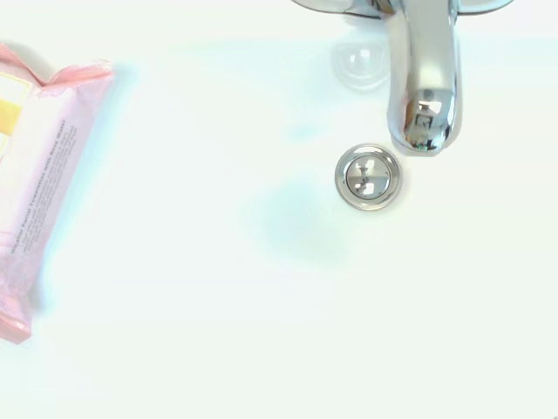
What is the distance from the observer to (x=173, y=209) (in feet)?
1.470

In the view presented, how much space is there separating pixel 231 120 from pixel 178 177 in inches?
2.66

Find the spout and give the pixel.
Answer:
(425,78)

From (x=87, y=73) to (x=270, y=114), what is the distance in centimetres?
15.3

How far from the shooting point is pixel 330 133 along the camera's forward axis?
44.8 centimetres

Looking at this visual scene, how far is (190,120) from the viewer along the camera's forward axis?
1.486 feet

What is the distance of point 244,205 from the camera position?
446 mm

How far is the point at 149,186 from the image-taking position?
45.0 cm

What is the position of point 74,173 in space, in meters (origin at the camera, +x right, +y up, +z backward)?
(-0.180, 0.033, -0.447)

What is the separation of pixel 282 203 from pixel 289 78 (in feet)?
0.357

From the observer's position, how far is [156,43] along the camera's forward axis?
1.502 feet

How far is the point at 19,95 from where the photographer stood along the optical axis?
0.419m

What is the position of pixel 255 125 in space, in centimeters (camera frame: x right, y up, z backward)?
(-2.6, 7.5, -45.1)

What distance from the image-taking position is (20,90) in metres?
0.420

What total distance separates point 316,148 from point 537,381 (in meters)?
0.260
